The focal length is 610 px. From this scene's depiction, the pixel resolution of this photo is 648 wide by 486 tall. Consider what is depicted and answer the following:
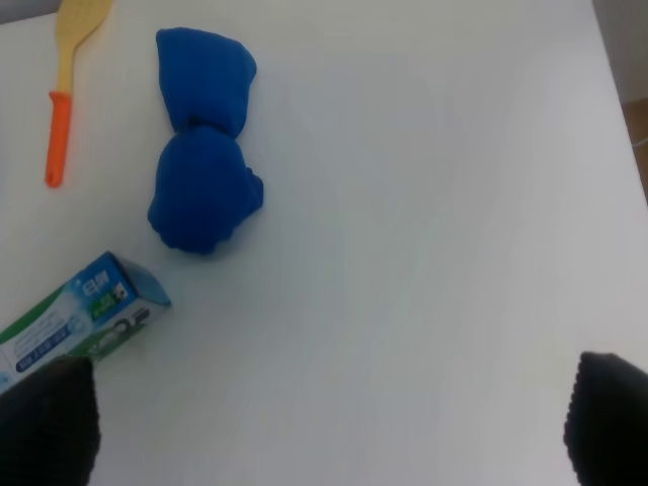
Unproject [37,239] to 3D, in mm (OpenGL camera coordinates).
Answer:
(-232, 6, -504)

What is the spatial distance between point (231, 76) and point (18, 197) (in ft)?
0.69

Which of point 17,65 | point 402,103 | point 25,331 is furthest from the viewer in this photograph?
point 17,65

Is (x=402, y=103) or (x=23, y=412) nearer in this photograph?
(x=23, y=412)

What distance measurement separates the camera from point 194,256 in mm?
481

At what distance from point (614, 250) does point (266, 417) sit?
0.905 feet

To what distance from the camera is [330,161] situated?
1.583 ft

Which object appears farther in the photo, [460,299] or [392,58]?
[392,58]

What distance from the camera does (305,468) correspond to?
43.5 centimetres

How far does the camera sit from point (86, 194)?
0.51 m

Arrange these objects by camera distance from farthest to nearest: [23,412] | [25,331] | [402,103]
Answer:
[402,103]
[25,331]
[23,412]

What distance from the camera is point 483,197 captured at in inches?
18.04

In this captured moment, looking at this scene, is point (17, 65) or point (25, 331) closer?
point (25, 331)

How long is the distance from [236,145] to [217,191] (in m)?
0.05

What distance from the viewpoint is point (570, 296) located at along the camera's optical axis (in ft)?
1.42

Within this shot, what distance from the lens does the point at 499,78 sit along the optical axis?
477 mm

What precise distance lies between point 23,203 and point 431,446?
378mm

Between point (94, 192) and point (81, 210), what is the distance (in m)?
0.02

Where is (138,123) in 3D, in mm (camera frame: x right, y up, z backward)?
(-154, 104, -514)

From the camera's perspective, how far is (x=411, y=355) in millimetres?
441

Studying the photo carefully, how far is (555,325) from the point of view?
1.415 feet

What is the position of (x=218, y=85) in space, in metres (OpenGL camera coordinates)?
(-0.077, 0.120, -0.456)

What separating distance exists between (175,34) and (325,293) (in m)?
0.22
